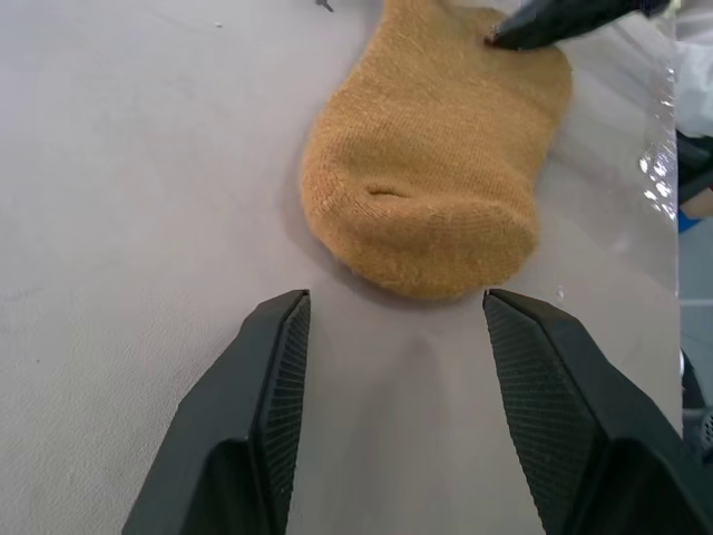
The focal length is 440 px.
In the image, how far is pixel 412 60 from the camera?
0.17m

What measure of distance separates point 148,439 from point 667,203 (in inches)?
8.86

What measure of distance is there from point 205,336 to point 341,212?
0.05 metres

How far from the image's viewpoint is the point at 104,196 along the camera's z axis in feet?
0.33

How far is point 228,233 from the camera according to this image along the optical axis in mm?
107

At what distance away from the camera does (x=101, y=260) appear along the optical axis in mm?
93

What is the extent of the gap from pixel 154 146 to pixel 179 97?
20 mm

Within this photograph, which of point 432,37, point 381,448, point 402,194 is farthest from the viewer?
point 432,37

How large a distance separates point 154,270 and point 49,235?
2.2 centimetres

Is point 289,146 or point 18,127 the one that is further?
point 289,146

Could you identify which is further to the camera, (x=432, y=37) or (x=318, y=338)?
(x=432, y=37)

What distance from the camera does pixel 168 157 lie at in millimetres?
112

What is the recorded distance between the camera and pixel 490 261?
0.12m

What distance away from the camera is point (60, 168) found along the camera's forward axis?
0.324ft

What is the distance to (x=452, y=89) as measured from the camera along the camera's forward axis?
0.17 metres

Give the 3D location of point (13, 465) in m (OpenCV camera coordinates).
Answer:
(-0.056, 0.031, 0.070)

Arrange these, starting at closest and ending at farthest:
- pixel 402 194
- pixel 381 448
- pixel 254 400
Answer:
pixel 254 400 < pixel 381 448 < pixel 402 194

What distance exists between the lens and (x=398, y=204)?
0.385 ft

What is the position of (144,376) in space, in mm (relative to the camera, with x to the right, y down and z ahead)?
(-41, 20, 84)

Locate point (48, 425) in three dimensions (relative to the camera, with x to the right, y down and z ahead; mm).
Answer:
(-54, 27, 75)

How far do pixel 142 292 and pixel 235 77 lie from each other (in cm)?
7.6

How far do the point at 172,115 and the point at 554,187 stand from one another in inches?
5.31

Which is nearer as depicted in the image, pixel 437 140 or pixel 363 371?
pixel 363 371
